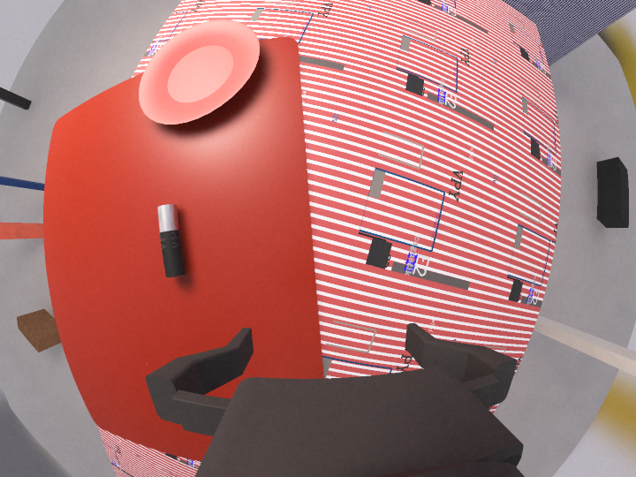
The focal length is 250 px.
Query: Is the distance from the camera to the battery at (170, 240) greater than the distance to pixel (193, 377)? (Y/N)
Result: Y
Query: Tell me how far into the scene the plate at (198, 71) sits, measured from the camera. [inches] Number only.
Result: 8.6
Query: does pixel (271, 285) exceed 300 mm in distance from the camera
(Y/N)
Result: N
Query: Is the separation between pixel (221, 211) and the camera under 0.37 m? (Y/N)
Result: Y
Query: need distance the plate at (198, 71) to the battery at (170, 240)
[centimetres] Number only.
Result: 19.6
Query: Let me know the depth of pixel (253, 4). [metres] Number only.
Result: 0.222
